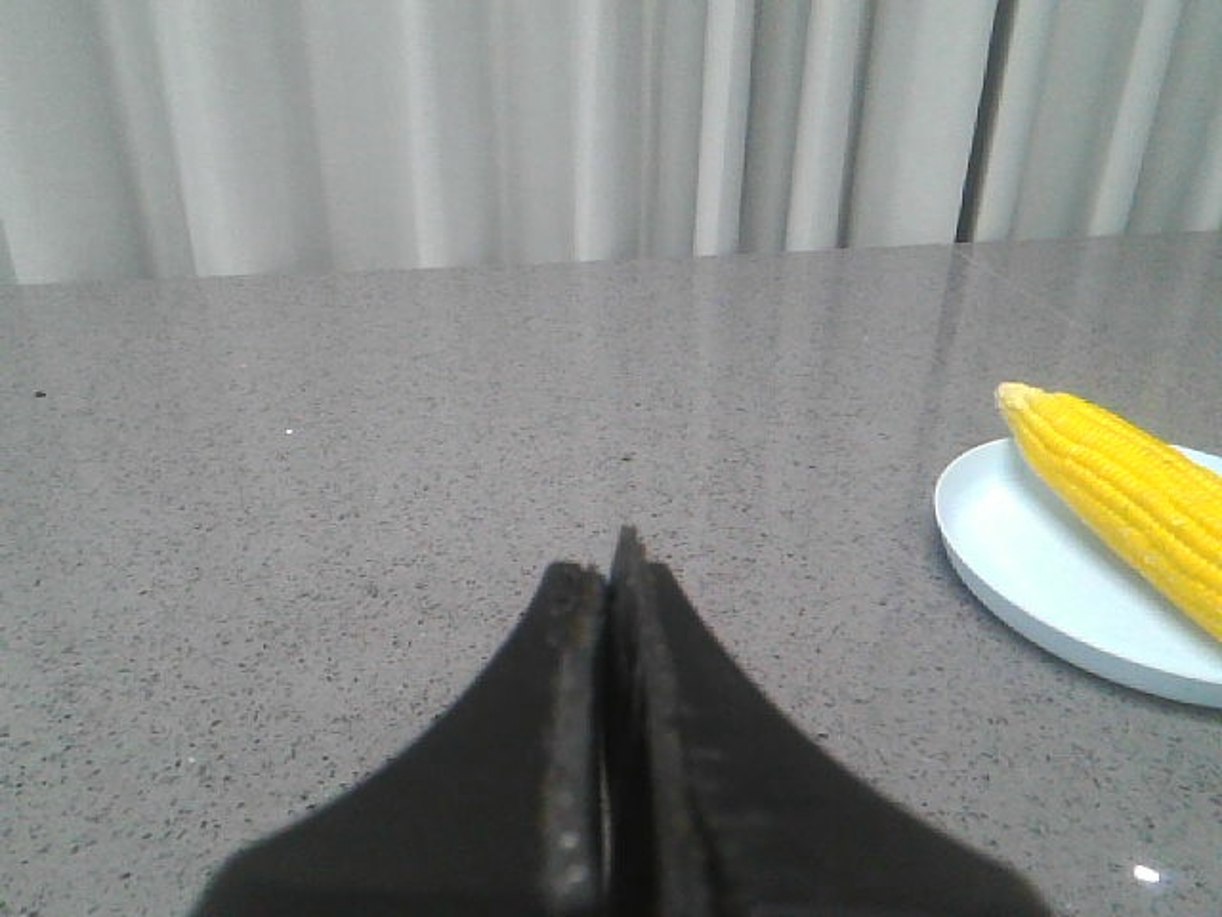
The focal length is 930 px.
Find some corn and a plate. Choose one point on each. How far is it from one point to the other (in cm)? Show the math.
Corn: pixel (1125, 499), depth ≈ 39.5 cm
Plate: pixel (1032, 572), depth ≈ 40.8 cm
Gap in the image plane ≈ 4.7 cm
Depth gap = 40.8 - 39.5 = 1.3 cm
Distance = √(gap in the image plane² + depth gap²) = √(4.7² + 1.3²) = 4.9 cm
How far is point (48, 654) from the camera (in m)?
0.37
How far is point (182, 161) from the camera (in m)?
0.72
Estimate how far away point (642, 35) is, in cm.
74.3
